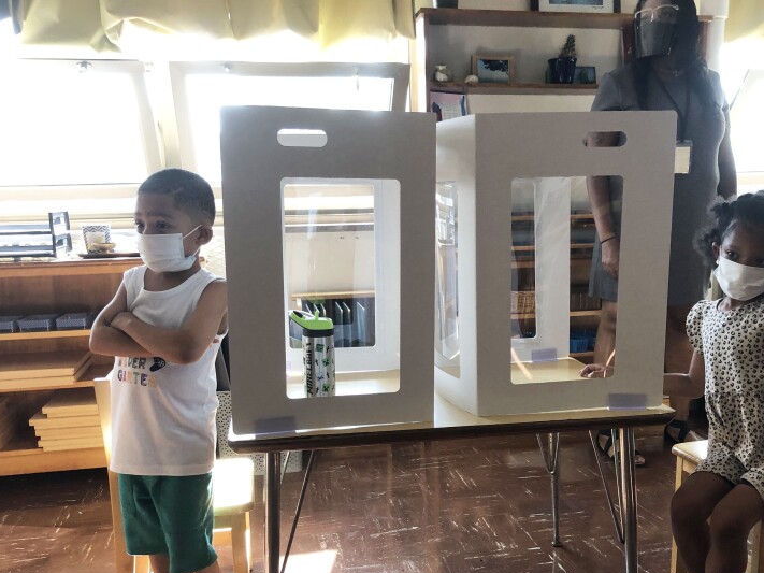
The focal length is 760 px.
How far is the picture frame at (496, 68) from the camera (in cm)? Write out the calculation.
Edges: (471, 68), (514, 68)
Physical size ≈ 19.0 cm
Apparent size = 514 - 471 = 43 px
Depth = focal length × physical size / apparent size = 760 × 19.0 / 43 = 335.8 cm
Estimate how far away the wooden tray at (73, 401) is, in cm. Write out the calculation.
Edges: (41, 408), (97, 405)
Physical size ≈ 20.3 cm
Apparent size = √((97 - 41)² + (408 - 405)²) = 56 px
Depth = focal length × physical size / apparent size = 760 × 20.3 / 56 = 275.5 cm
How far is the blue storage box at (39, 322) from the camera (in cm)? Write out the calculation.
Edges: (17, 324), (55, 322)
Physical size ≈ 13.9 cm
Apparent size = √((55 - 17)² + (324 - 322)²) = 38 px
Depth = focal length × physical size / apparent size = 760 × 13.9 / 38 = 278.0 cm
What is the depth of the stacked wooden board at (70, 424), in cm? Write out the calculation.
Edges: (28, 420), (101, 420)
Physical size ≈ 26.5 cm
Apparent size = 101 - 28 = 73 px
Depth = focal length × physical size / apparent size = 760 × 26.5 / 73 = 275.9 cm
